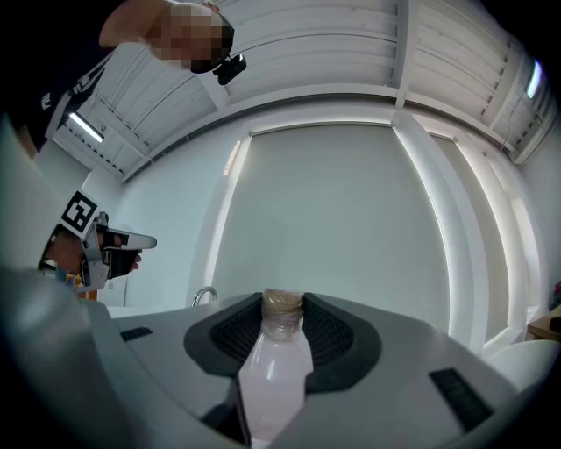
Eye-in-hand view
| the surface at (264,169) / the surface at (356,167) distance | 72.4 centimeters. |
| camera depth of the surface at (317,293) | 61.9 centimeters. |
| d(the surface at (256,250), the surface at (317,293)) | 43.0 centimeters. |
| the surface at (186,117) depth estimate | 128.3 centimeters. |
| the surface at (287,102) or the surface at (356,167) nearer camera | The surface at (356,167). |
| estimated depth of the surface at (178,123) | 134.7 centimeters. |
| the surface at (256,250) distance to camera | 79.9 centimeters. |
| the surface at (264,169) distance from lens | 106.0 centimeters. |
